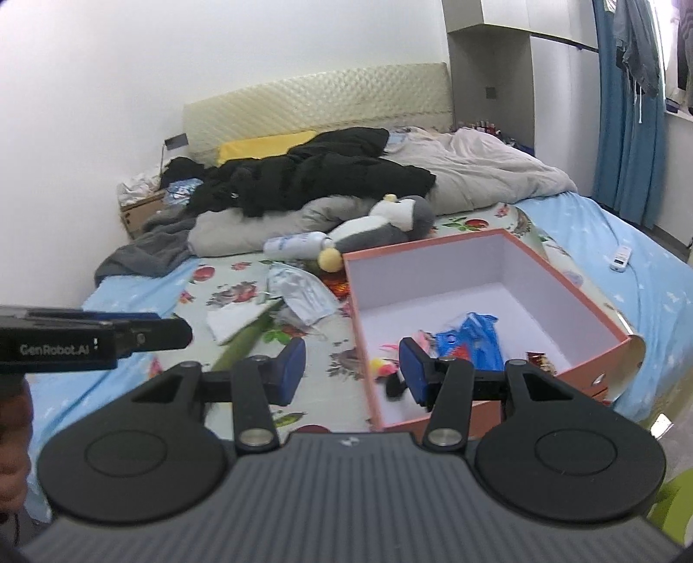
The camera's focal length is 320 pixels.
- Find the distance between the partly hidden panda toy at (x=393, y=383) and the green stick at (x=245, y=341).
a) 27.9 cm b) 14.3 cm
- a
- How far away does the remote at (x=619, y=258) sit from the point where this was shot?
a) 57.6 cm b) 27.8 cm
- a
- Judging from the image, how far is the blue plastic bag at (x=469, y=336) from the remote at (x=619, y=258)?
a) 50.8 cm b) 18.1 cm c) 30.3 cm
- a
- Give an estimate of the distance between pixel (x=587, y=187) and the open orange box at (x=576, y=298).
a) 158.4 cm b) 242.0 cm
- b
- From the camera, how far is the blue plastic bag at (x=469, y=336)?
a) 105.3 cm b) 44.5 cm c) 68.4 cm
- b
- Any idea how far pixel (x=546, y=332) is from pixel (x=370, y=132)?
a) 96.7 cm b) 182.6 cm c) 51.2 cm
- a
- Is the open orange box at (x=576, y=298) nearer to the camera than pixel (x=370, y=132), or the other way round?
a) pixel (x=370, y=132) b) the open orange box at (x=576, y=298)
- b
